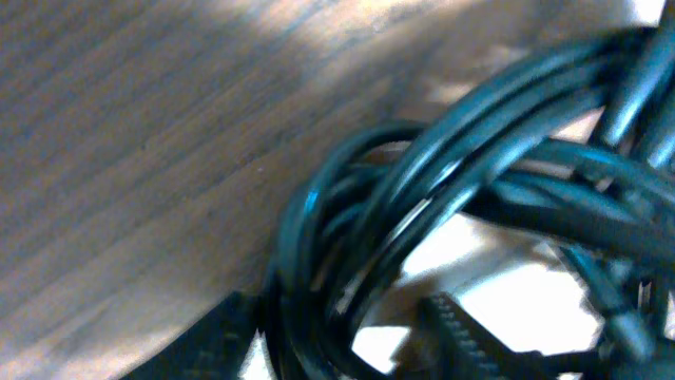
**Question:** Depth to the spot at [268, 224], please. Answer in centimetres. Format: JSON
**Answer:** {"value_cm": 9.8}

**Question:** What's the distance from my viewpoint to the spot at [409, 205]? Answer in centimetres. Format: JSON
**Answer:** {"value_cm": 7.0}

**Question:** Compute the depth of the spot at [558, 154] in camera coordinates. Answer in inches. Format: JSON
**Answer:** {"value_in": 2.8}

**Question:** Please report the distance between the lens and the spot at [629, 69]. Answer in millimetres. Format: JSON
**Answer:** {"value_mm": 70}

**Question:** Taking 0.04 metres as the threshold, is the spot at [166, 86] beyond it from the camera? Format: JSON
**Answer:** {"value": true}

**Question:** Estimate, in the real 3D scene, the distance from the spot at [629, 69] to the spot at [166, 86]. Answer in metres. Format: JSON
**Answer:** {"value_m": 0.104}

